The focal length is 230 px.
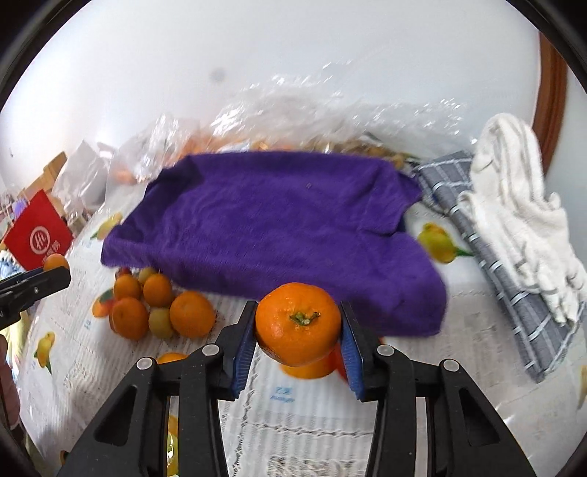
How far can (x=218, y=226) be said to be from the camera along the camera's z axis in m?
0.25

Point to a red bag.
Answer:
(37,235)

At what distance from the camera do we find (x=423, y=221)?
0.819 ft

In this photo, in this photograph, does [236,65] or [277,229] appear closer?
[277,229]

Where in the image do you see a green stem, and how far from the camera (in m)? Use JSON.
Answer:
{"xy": [301, 319], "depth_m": 0.096}

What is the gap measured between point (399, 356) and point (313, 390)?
98mm

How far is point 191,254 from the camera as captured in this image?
0.604ft

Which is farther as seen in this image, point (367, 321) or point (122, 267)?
point (122, 267)

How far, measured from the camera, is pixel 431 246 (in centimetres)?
22.3

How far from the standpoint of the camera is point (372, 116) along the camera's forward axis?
257 millimetres

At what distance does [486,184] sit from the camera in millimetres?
216

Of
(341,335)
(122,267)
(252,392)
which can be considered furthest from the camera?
(122,267)

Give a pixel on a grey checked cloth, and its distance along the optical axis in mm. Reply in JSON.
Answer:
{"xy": [474, 237], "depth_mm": 193}

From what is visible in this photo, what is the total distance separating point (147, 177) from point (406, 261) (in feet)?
1.43

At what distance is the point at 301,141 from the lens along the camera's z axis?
312 mm

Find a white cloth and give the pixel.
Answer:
(521,206)

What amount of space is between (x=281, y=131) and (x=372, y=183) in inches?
6.49

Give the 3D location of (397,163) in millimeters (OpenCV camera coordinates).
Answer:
(155, -136, 311)

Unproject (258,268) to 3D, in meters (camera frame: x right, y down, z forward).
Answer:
(-0.031, 0.014, 0.172)

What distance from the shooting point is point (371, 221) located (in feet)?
0.75
